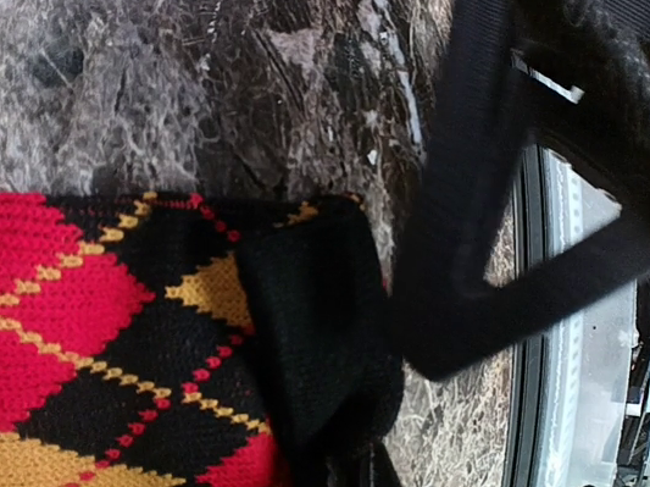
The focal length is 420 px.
How far off is the knit at column 125, row 408 from the hand's fingertips?
5.7 centimeters
